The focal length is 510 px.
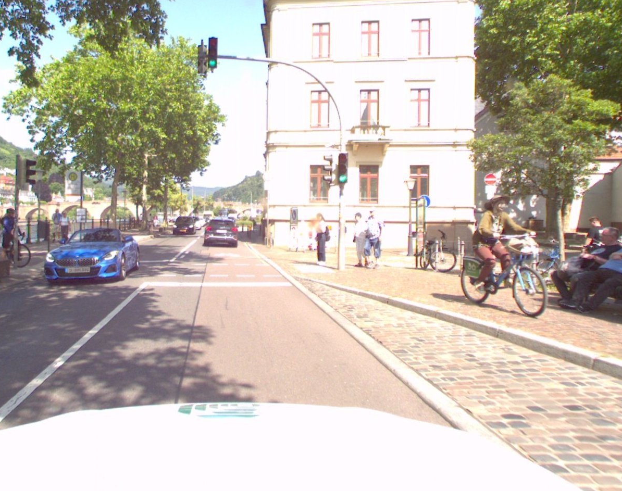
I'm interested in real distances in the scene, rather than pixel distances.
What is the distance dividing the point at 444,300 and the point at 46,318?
6.28 m

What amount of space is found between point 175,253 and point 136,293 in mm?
10842

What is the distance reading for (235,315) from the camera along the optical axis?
7.78 metres

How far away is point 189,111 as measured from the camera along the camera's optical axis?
30438 millimetres

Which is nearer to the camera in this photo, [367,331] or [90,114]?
[367,331]

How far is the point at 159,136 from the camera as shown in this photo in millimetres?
28898

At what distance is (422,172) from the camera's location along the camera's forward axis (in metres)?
29.0

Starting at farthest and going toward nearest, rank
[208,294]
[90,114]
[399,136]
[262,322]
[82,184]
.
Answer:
1. [90,114]
2. [399,136]
3. [82,184]
4. [208,294]
5. [262,322]

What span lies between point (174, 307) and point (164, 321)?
1.03m

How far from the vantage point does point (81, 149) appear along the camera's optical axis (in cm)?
3075

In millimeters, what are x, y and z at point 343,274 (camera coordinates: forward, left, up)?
(13181, -690, -713)

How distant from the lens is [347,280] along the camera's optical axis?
1159cm

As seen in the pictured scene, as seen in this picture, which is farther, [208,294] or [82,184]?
[82,184]

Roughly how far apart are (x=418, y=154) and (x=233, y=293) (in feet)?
68.8

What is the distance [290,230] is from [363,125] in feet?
23.2

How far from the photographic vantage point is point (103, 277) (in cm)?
1138

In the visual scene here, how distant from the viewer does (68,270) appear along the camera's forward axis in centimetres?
1096

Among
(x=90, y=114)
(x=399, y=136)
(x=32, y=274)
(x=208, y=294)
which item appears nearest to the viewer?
(x=208, y=294)

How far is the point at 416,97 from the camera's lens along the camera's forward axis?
2871 centimetres

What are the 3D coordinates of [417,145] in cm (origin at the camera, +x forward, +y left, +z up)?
(2871, -545, 538)

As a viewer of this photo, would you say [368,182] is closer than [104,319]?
No

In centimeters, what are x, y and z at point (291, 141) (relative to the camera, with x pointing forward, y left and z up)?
(2841, 127, 575)

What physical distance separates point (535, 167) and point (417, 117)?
16.5 meters
